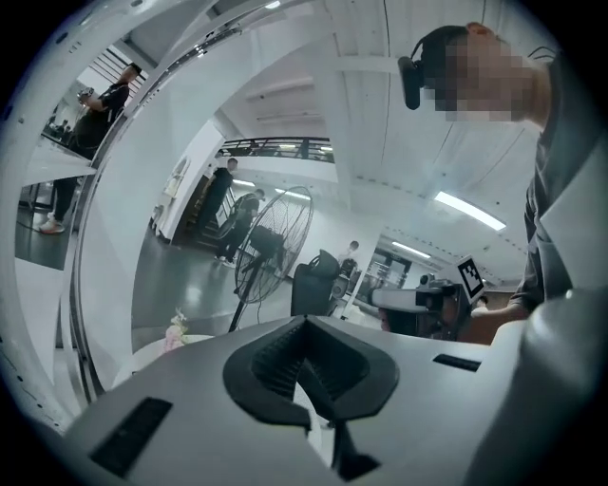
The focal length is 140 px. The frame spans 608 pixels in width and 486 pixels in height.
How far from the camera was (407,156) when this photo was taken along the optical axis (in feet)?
5.166

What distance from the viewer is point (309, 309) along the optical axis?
85.0 cm

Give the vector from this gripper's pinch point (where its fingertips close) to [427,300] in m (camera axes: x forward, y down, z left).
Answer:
(0.045, 0.025, -0.164)

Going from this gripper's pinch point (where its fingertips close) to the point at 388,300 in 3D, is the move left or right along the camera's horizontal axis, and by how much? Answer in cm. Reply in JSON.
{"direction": "right", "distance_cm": 11.0}

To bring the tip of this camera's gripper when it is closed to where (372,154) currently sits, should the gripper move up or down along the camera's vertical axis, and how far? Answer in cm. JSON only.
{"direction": "up", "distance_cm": 143.8}

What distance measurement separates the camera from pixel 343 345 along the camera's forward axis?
0.221 feet

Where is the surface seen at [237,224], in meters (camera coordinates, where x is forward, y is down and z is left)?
(2.488, -0.355, 1.216)

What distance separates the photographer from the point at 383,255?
4.924 meters

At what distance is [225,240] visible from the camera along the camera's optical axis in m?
2.606

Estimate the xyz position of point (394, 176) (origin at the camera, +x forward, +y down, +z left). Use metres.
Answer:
(2.063, -1.151, -1.549)

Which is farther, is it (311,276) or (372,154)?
(372,154)

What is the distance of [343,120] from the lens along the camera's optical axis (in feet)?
4.623

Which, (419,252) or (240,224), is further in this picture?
(419,252)

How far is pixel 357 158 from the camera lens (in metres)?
2.132

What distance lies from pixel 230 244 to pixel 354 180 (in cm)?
273.8

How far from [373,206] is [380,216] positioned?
486mm

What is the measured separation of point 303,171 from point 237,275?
302.0cm

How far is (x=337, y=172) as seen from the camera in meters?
2.358

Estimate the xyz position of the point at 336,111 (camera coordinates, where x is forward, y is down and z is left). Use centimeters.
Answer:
(126.3, -150.3, -37.9)

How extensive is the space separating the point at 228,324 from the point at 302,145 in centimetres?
424.4

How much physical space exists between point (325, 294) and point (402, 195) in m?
2.511

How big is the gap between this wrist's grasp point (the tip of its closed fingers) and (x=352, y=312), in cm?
395.6

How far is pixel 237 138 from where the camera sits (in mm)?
5299

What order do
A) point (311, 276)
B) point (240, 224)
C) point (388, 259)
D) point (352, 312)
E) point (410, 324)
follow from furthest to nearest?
point (388, 259) > point (352, 312) > point (240, 224) > point (311, 276) > point (410, 324)

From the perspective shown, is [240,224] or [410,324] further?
[240,224]

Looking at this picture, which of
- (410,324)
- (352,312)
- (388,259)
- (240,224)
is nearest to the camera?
(410,324)

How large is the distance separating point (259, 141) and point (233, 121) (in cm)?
236.7
